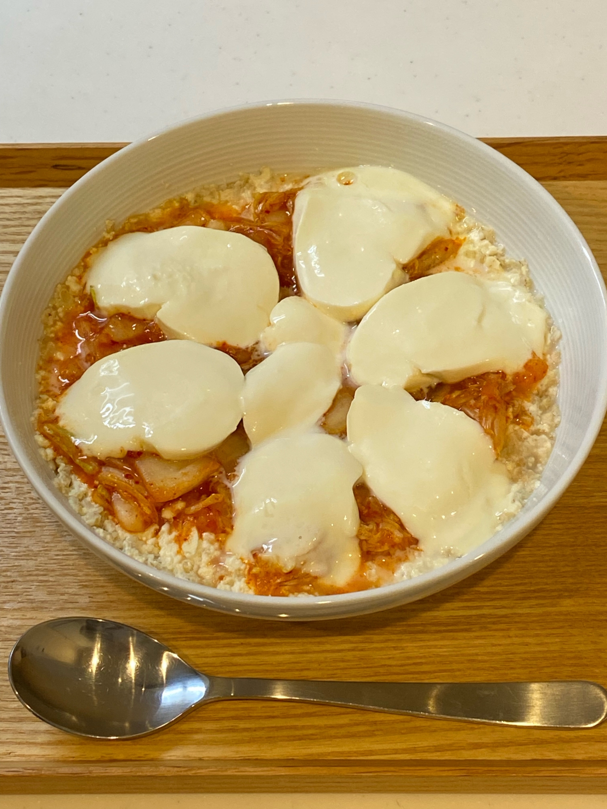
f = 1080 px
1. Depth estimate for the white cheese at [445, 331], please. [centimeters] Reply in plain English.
The camera sees the white cheese at [445, 331] at a depth of 35.9 centimetres.
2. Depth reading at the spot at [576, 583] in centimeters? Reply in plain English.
The z-distance from the camera to the spot at [576, 583] is 34.6 centimetres.
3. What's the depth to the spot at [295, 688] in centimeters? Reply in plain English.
The depth of the spot at [295, 688] is 32.4 centimetres.
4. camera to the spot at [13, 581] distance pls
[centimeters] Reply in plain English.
The camera is separated from the spot at [13, 581] by 34.8 centimetres.
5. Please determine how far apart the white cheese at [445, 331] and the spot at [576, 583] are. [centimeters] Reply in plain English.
The direct distance between the white cheese at [445, 331] and the spot at [576, 583] works out to 9.2 centimetres.
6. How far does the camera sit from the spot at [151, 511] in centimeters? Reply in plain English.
The estimated depth of the spot at [151, 511] from the camera is 34.0 centimetres.
